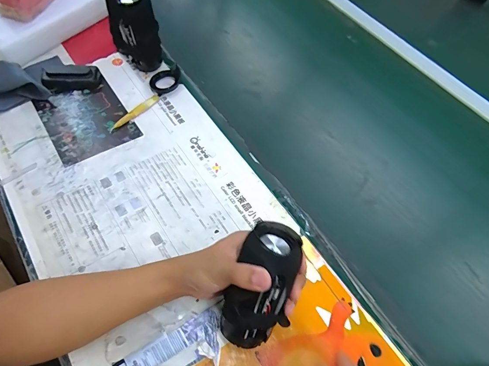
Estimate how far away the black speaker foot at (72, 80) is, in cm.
61.3
